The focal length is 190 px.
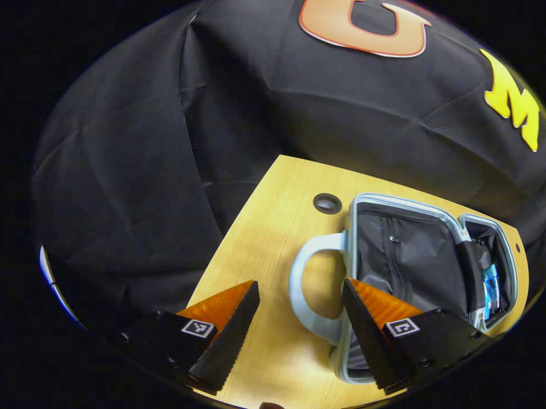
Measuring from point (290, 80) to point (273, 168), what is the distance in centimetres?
21.6

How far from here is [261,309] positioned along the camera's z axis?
18.0cm

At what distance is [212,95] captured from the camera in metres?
0.329

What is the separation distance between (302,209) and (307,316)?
0.198 metres

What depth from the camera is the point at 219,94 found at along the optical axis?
0.327m

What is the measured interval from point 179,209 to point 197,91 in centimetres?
33.0

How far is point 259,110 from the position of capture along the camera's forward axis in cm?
34.8

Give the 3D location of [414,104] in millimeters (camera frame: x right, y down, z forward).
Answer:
(266, -233, 225)

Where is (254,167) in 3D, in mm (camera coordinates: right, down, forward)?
(-50, -107, 464)

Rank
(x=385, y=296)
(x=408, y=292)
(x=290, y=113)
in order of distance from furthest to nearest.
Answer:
(x=290, y=113)
(x=408, y=292)
(x=385, y=296)

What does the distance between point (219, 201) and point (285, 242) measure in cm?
34.5

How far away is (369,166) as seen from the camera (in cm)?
36.9

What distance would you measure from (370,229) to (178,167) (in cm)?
42.5

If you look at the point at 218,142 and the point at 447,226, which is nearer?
the point at 447,226

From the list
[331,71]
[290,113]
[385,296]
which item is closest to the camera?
[385,296]

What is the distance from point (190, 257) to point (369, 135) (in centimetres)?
60.4

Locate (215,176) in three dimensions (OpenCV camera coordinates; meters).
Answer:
(-0.163, -0.087, 0.493)

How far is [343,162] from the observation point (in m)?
0.387

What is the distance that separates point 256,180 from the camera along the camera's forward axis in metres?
0.489

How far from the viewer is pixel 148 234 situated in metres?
0.420

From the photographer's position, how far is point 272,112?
0.344 meters

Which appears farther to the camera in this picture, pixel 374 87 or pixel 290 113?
pixel 290 113
